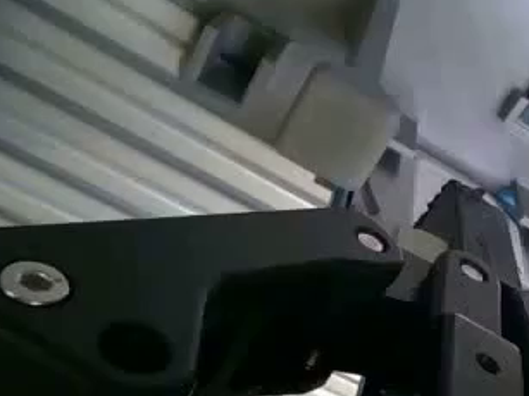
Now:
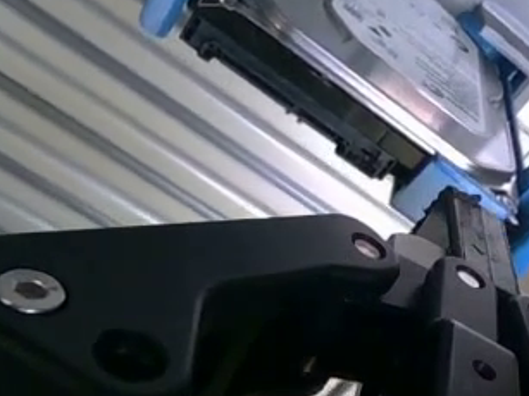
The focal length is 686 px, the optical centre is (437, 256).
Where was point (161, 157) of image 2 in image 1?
hidden
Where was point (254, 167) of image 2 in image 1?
hidden
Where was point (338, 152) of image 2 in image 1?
out of view
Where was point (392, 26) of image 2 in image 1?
hidden
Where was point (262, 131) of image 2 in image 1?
hidden
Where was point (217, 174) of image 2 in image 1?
hidden
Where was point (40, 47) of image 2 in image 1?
hidden
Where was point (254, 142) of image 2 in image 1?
hidden
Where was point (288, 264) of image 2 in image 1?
on the gripper
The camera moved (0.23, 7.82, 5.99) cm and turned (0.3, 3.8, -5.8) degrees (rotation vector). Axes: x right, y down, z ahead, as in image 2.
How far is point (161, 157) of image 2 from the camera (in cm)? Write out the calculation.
Match in image 1: hidden, so can't triangulate
Depth ≈ 35.6 cm
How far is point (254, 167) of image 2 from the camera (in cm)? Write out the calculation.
Match in image 1: hidden, so can't triangulate
Depth ≈ 36.0 cm
